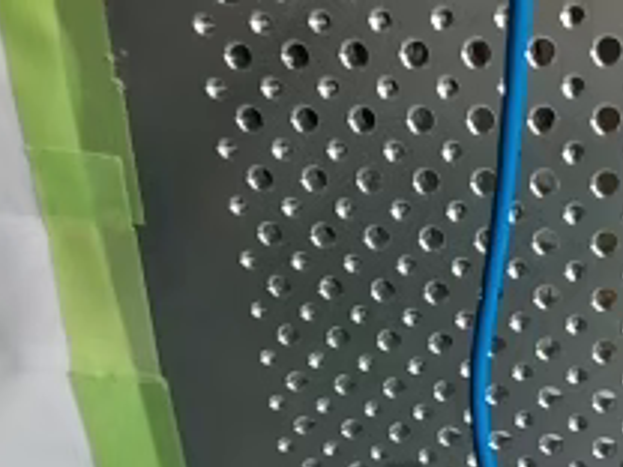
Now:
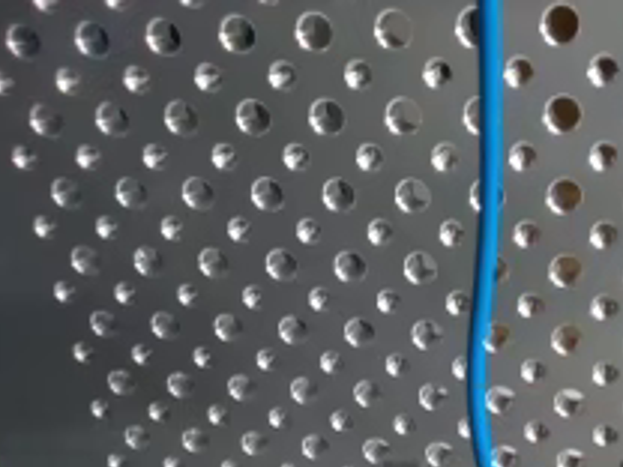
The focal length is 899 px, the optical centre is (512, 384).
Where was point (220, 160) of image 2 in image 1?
[396, 210]
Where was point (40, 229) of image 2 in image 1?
[244, 259]
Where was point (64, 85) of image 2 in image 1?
[278, 151]
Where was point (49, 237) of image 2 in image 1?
[252, 266]
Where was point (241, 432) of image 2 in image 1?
[390, 423]
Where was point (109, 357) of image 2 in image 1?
[289, 361]
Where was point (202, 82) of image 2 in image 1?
[388, 152]
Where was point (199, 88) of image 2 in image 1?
[386, 156]
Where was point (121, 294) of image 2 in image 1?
[304, 312]
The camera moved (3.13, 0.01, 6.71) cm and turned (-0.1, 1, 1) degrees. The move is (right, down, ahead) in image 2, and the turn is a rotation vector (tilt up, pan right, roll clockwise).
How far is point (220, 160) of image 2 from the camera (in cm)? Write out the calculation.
Same point in image 1: (396, 210)
Lens distortion: small
Corrected for the turn = (396, 210) rotated by (0.1, -1, -1) degrees = (377, 210)
Parallax in x = 377 − 220 = 157 px
Pixels from centre = 377 − 512 = -135 px
Depth = (focal length × move right − pixels from centre × move ahead) ÷ parallax = (899 × 3.13 − (-135) × 6.71) ÷ 157 = (2813.87 − (-905.85)) ÷ 157 = 3719.72 ÷ 157 = 23.7 cm
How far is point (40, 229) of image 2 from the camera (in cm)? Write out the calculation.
Same point in image 1: (244, 259)
Lens distortion: small
Corrected for the turn = (244, 259) rotated by (0.1, -1, -1) degrees = (225, 262)
Parallax in x = 225 − 40 = 185 px
Pixels from centre = 225 − 512 = -287 px
Depth = (focal length × move right − pixels from centre × move ahead) ÷ parallax = (899 × 3.13 − (-287) × 6.71) ÷ 185 = (2813.87 − (-1925.77)) ÷ 185 = 4739.64 ÷ 185 = 25.6 cm
